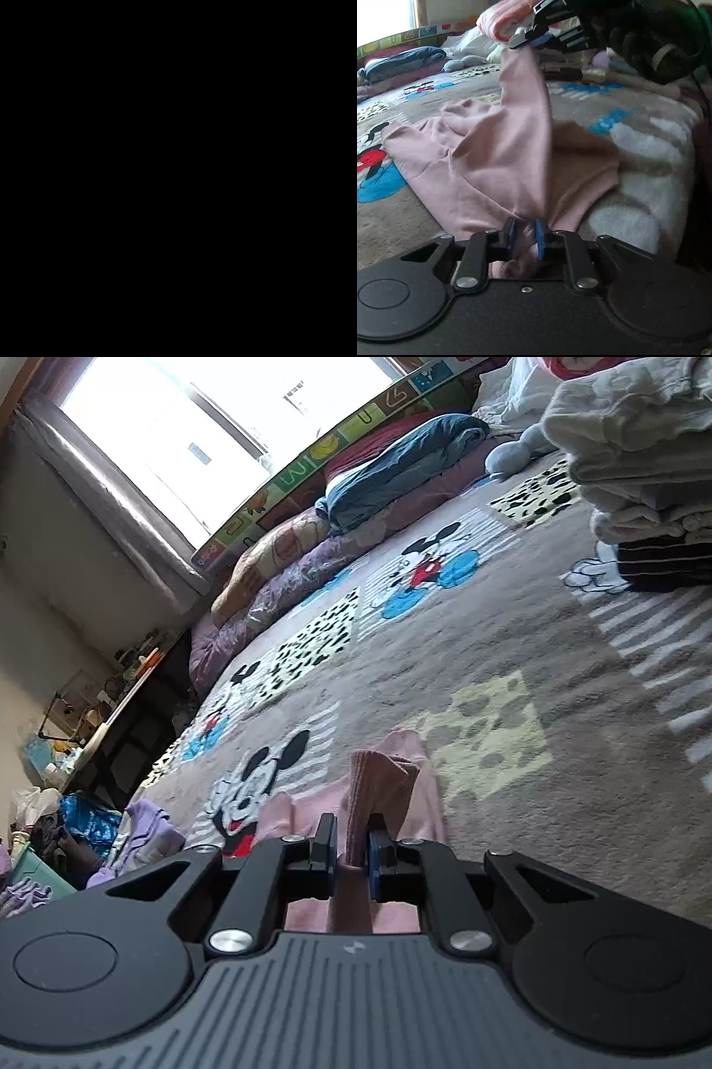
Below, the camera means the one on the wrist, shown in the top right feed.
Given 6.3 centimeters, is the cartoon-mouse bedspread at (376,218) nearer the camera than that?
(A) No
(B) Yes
(A)
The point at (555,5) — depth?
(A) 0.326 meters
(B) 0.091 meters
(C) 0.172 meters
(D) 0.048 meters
(C)
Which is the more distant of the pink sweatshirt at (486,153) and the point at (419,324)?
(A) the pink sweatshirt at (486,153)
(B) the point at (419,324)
(A)
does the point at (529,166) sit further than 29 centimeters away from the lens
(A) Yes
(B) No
(B)
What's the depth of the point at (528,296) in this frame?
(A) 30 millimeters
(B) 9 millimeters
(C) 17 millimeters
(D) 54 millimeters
(D)
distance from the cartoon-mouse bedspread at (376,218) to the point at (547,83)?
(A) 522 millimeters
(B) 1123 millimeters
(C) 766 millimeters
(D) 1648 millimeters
(A)
